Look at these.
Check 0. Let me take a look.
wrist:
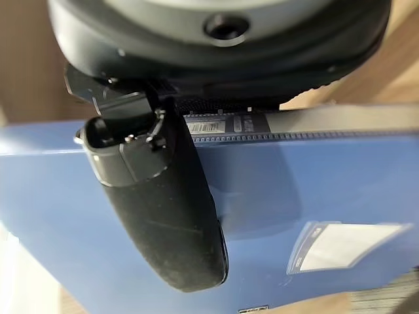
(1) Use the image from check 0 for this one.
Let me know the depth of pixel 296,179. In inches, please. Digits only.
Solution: 4.1
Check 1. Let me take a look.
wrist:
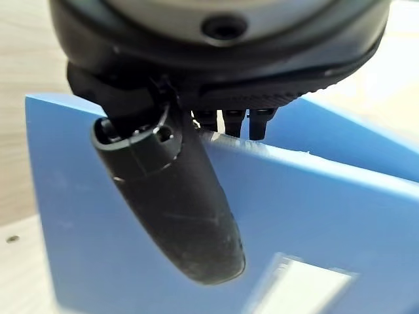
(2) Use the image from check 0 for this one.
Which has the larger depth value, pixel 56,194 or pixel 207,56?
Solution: pixel 56,194
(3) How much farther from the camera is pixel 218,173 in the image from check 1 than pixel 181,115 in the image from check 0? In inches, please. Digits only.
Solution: 1.8
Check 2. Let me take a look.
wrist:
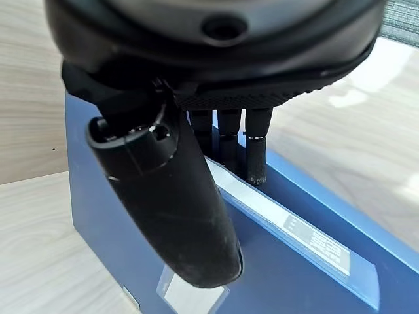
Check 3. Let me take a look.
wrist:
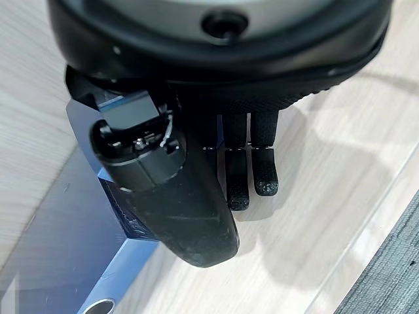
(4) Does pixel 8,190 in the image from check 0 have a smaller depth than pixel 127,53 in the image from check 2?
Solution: No
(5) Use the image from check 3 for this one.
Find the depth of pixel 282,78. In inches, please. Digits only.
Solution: 2.0
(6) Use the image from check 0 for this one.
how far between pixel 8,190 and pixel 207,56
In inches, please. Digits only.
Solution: 4.9
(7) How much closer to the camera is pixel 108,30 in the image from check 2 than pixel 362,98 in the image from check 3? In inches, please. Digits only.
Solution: 3.1
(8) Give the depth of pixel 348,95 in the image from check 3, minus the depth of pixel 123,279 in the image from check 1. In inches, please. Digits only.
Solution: -1.0
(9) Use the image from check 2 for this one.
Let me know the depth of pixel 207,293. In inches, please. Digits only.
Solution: 5.5
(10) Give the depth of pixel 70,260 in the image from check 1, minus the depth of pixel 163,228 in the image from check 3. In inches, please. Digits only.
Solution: 3.2
